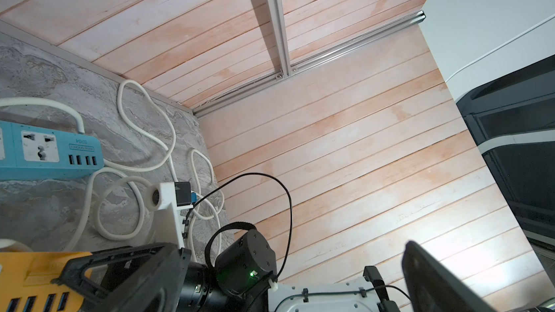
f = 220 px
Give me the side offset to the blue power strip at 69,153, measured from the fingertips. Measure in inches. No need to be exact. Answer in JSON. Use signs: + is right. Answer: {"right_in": -11}
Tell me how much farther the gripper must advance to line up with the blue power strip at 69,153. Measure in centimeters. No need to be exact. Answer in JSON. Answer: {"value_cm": 17}
